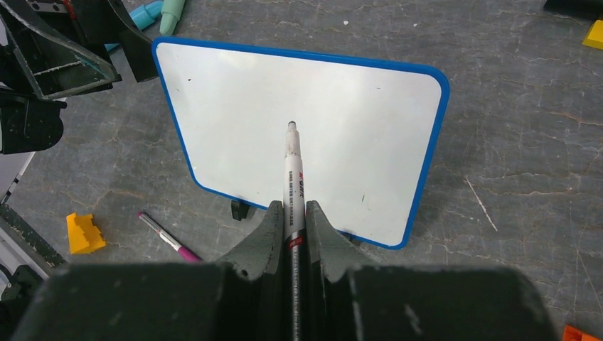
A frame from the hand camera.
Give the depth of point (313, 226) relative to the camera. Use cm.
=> 10.6 cm
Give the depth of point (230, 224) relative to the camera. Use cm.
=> 44.2 cm
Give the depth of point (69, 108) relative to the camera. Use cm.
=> 59.6 cm
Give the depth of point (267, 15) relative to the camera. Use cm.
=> 49.7 cm
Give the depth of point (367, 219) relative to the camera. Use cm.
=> 33.9 cm
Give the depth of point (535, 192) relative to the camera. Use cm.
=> 33.9 cm
